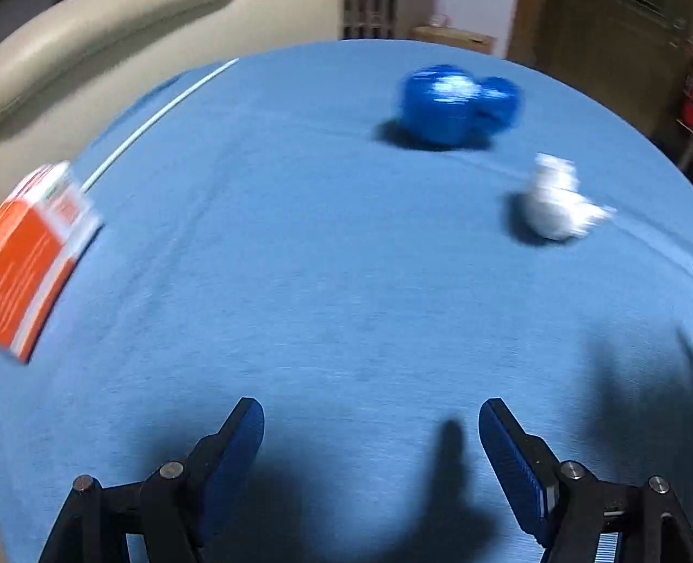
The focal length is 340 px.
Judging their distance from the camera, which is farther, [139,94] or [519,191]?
[139,94]

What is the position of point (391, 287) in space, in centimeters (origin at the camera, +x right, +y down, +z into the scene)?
(2.3, 0.3, 17.2)

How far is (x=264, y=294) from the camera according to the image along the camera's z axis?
0.174m

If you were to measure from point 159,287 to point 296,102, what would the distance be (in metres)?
0.249

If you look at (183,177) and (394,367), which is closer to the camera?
(394,367)

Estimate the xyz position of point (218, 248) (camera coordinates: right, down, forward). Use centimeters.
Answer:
(-7.9, -2.2, 19.6)

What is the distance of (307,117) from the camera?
0.296 metres

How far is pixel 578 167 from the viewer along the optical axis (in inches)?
9.71

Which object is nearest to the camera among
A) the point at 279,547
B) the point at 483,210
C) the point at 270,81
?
the point at 279,547

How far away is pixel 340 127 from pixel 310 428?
25.1cm

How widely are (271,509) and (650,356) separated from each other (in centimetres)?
22.2

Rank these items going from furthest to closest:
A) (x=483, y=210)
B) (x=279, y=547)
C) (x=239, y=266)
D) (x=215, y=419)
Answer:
1. (x=483, y=210)
2. (x=239, y=266)
3. (x=215, y=419)
4. (x=279, y=547)

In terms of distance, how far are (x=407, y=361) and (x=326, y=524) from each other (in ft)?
0.264

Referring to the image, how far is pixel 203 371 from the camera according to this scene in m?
0.148

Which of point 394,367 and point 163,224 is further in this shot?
point 163,224

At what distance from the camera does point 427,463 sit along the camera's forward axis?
0.389 feet

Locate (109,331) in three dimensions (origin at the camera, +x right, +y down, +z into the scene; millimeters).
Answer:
(-145, 26, 165)

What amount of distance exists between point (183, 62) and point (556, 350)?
24.80 inches

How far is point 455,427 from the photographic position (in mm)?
127

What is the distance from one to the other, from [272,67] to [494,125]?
14.17 inches

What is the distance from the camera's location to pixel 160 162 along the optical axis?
0.901ft

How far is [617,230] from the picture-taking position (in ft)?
0.646

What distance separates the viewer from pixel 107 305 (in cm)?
17.7
